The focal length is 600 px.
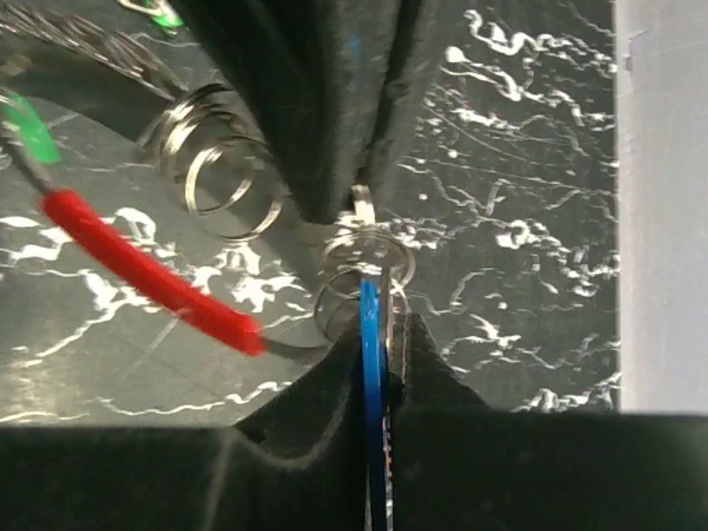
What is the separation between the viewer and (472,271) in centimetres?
47.9

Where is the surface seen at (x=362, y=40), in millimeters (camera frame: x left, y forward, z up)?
(-1, 88, 33)

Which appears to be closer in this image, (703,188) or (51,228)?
(51,228)

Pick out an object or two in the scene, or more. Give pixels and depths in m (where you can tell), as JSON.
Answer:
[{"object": "blue-headed key", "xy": [371, 332], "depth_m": 0.110}, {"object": "red-headed key", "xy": [150, 274]}]

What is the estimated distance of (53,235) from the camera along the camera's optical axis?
304 mm

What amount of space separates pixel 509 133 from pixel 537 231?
0.303ft

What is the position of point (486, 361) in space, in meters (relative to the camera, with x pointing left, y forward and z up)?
(-0.109, 0.488, -0.079)

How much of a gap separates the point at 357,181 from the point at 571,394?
507 millimetres

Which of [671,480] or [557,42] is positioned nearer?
[671,480]

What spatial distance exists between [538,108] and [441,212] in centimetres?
16.3

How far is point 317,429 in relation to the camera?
7.7 centimetres

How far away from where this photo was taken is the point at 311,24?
8.7 centimetres

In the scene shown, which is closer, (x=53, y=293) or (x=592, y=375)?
(x=53, y=293)

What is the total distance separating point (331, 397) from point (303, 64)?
0.053m

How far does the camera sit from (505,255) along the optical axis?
1.651ft

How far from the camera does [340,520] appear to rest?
0.204 ft

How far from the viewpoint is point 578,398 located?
1.872 feet

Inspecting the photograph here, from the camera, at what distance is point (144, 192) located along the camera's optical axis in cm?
32.8
